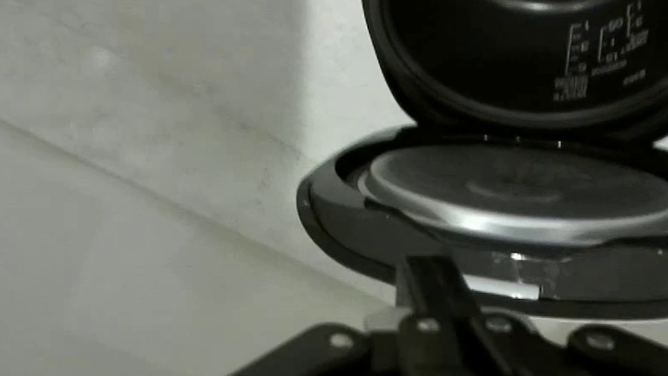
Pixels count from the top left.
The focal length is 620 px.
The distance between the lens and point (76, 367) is 69.3 cm.
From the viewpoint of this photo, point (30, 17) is 78.2 cm away.
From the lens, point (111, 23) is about 77.1 cm away.
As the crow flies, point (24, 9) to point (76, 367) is 44.9 cm.
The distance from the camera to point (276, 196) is 87.7 cm.
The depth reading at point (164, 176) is 80.9 cm.
